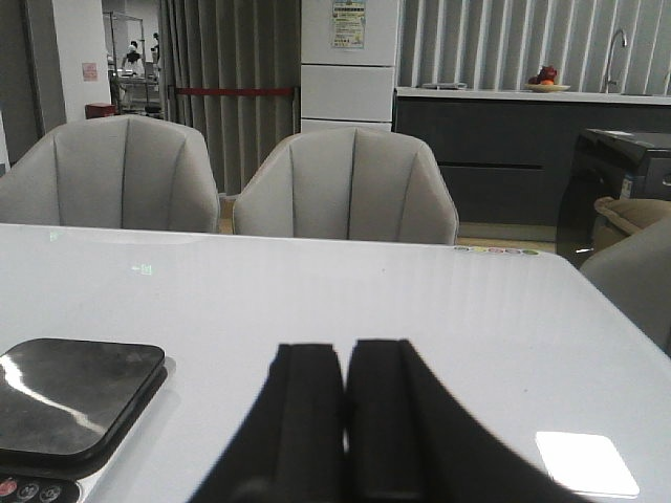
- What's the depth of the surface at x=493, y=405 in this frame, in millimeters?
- 467 millimeters
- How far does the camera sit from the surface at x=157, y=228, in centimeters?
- 119.9 centimeters
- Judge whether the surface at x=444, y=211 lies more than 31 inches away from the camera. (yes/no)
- yes
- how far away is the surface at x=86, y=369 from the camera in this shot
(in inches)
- 16.9 inches
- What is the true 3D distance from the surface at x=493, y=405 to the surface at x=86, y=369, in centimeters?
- 35.1 centimeters
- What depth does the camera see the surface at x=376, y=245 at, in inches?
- 34.8 inches
